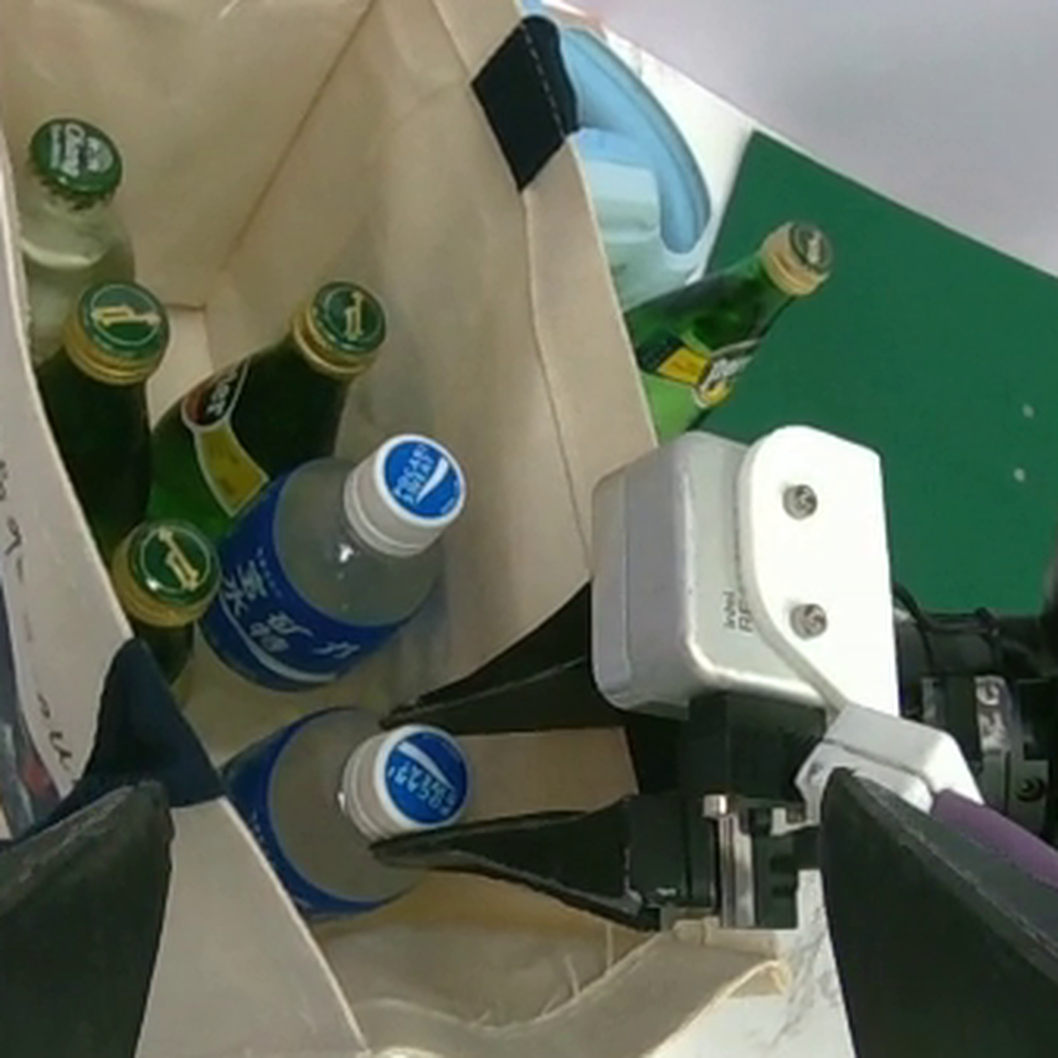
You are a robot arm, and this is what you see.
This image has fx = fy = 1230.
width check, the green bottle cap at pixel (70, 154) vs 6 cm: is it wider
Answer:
no
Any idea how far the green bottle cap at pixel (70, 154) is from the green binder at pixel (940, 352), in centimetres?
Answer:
57.3
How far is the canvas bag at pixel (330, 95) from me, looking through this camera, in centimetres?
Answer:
42.8
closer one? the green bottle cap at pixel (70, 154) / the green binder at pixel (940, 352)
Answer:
green bottle cap
